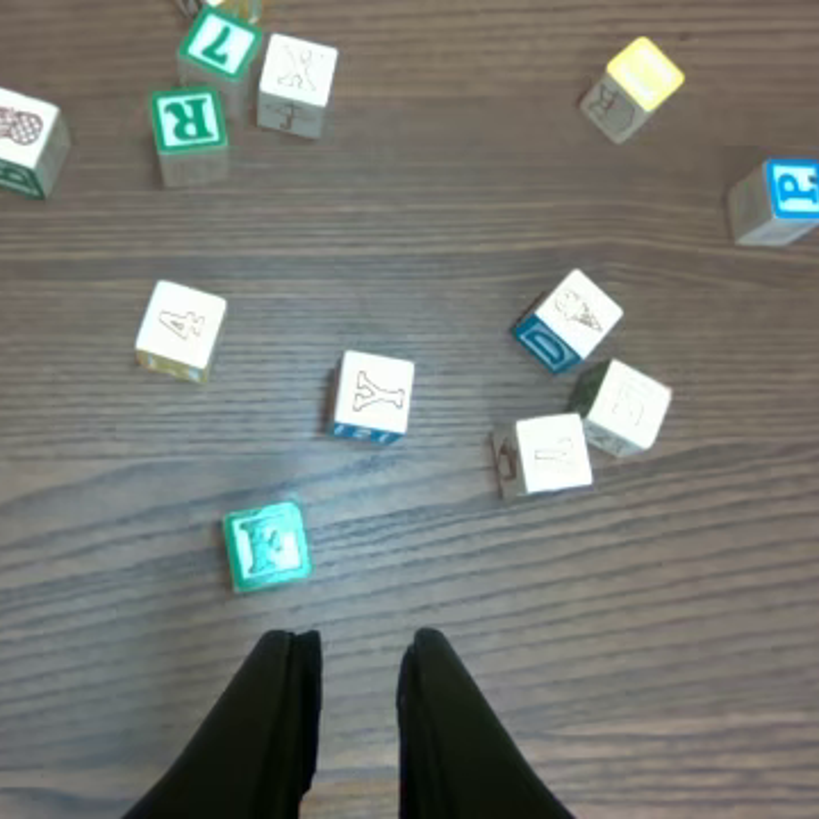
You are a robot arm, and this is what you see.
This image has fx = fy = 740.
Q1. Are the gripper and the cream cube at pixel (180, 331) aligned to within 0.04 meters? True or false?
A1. False.

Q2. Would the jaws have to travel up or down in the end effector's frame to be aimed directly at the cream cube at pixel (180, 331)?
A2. down

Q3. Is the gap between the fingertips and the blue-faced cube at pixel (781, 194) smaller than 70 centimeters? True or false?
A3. True.

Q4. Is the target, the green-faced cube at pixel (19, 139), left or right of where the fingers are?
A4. left

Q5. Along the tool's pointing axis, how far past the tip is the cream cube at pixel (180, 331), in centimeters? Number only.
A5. 21.0

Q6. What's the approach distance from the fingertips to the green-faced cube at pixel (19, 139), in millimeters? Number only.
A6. 251

